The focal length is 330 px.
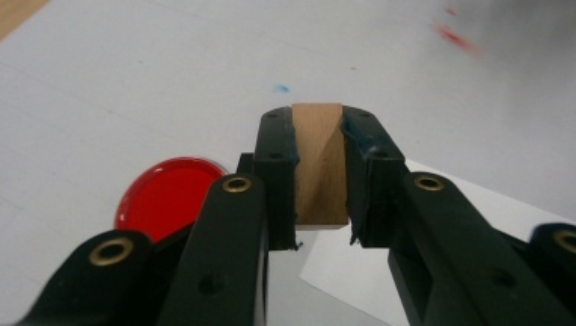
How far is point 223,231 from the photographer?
63mm

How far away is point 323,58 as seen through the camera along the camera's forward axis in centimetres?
26.9

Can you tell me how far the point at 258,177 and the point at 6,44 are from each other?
1.183ft

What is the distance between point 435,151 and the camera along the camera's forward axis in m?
0.22

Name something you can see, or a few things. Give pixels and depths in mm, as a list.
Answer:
- glossy red dish (165, 196): 211 mm
- smooth bare wood block (320, 160): 100 mm

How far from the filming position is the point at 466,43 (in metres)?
0.26

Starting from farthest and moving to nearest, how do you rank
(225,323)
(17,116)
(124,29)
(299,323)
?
(124,29), (17,116), (299,323), (225,323)

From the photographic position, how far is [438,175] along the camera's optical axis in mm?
80

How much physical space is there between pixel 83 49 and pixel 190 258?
0.32 m

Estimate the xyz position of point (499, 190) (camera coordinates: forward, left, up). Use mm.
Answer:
(206, -137, -18)

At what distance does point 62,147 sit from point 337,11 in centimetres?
25.3

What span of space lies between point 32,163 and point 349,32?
10.62 inches

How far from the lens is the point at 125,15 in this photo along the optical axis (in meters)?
0.32

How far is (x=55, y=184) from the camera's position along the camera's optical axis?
23.7 cm

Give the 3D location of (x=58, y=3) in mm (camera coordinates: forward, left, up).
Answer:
(332, 231, 160)

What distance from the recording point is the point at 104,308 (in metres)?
0.05

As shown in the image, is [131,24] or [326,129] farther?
[131,24]
